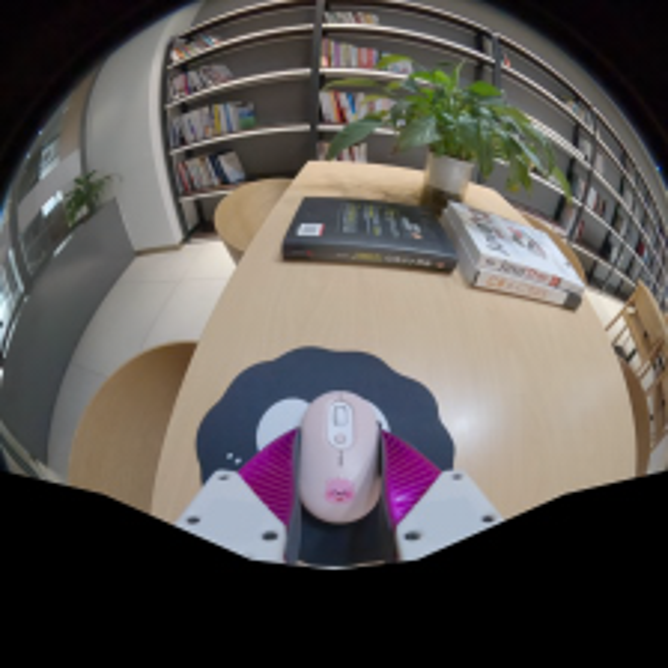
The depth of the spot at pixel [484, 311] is 0.304 metres.
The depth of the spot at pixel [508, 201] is 1.539 metres.
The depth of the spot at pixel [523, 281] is 0.313 metres.
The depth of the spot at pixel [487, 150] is 0.274 metres.
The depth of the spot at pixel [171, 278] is 1.568 metres.
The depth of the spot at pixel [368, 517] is 0.160 metres.
